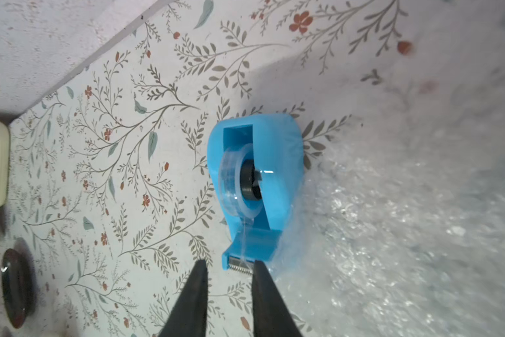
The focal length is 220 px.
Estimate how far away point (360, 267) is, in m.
0.14
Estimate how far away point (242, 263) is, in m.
0.14
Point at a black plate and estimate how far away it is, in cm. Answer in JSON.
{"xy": [14, 270], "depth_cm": 45.9}
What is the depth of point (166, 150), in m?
0.23
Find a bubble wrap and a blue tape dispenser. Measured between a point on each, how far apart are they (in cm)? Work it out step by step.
Bubble wrap: at (408, 262), depth ≈ 12.5 cm
Blue tape dispenser: at (254, 157), depth ≈ 12.7 cm
Difference in the image plane ≈ 10.4 cm
Depth difference = 12.7 − 12.5 = 0.2 cm
Total distance = √(difference in the image plane² + depth difference²) = √(10.4² + 0.2²) = 10.4 cm
